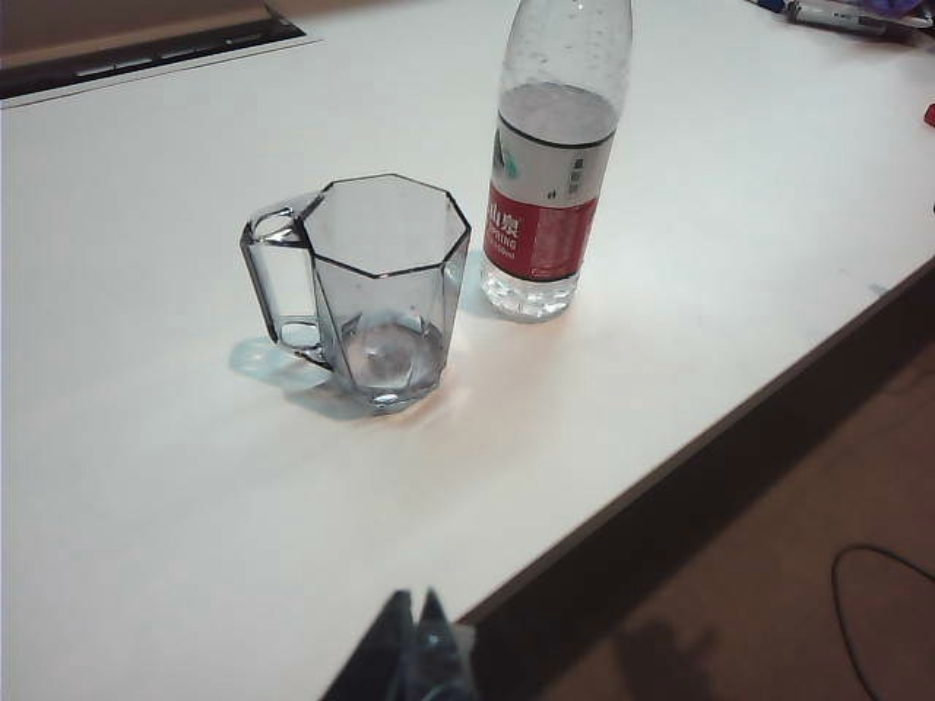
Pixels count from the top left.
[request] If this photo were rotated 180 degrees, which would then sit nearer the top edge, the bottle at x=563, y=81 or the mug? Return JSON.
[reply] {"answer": "the mug"}
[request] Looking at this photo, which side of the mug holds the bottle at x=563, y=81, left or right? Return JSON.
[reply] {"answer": "right"}
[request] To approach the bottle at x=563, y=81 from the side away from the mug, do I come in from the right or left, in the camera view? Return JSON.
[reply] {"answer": "right"}
